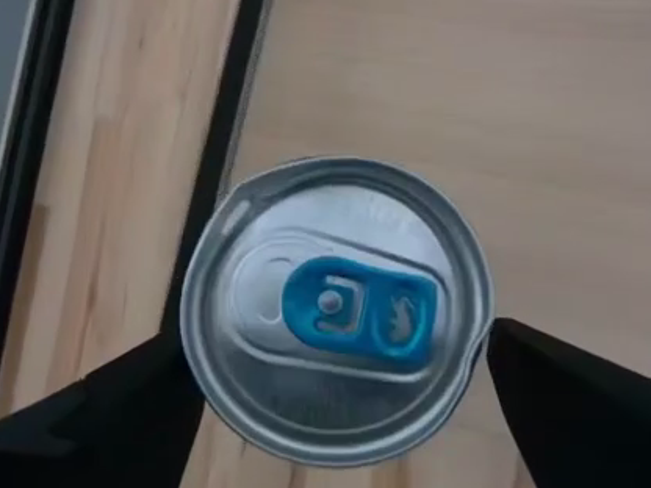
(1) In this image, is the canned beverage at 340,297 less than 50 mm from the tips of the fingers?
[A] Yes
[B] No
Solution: [A] Yes
